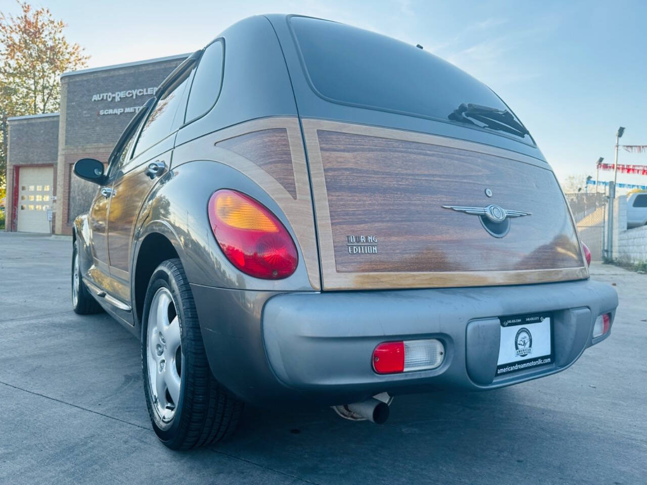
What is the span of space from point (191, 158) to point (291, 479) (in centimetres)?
125

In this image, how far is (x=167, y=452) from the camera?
1988 mm

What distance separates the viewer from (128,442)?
2.08 m

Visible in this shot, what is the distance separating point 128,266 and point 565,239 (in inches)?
81.2

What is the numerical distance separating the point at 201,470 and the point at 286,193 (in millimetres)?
1019

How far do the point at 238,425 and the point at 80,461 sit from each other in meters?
0.57

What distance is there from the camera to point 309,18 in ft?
7.65

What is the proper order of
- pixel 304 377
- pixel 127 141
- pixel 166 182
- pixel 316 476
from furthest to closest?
pixel 127 141 → pixel 166 182 → pixel 316 476 → pixel 304 377

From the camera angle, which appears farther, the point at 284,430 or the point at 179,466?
the point at 284,430

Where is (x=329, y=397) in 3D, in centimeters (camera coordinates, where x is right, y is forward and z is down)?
(2, 160, 47)

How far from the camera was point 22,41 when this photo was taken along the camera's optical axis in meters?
29.1

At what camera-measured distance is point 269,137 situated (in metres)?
1.78

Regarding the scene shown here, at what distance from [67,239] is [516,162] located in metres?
19.8

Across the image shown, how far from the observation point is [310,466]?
1.91m

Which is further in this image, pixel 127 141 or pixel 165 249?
pixel 127 141

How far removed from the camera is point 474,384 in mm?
1720

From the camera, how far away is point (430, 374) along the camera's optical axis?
1617 millimetres

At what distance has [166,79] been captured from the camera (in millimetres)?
3172

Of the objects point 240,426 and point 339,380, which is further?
point 240,426

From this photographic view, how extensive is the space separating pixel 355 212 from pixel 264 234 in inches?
12.2

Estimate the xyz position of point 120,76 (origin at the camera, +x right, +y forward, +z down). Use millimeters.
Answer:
(-7698, 20031, -6283)

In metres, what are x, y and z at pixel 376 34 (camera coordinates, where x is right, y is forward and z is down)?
(0.25, 2.52, -0.99)

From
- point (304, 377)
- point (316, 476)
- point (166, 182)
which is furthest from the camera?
point (166, 182)
